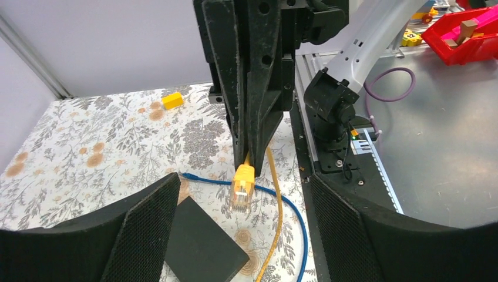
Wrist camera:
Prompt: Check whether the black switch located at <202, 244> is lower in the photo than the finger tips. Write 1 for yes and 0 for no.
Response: 1

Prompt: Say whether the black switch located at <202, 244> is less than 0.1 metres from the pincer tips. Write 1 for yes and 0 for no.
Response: 0

